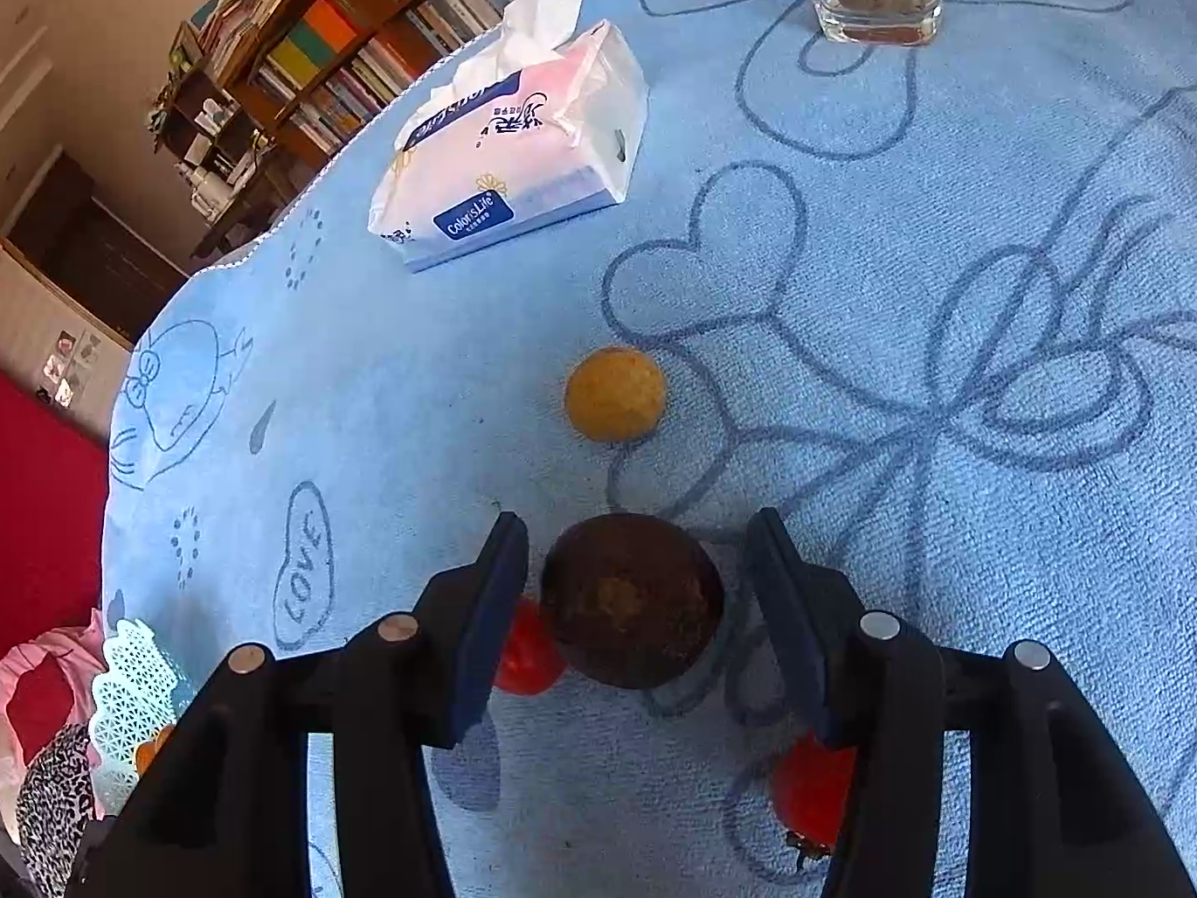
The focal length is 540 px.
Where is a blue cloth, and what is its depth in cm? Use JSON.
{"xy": [992, 303], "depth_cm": 11.6}
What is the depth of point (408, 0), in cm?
100.0
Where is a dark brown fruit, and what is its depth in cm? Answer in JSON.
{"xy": [633, 592], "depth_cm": 10.2}
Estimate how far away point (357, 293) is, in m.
0.282
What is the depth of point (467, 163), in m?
0.194
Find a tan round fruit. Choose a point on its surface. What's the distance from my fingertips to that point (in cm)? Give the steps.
Where the fingertips would meet: at (640, 532), depth ≈ 12.9 cm
Tan round fruit: at (613, 398), depth ≈ 13.9 cm
Ahead = object depth - fingertip depth = 13.9 - 12.9 = 1.0 cm
Right of the fingertips ≈ -0.7 cm
Down from the fingertips ≈ -3.3 cm
Total distance = sqrt(ahead^2 + right^2 + down^2) = sqrt(1.0^2 + (-0.7)^2 + (-3.3)^2) = 3.5 cm
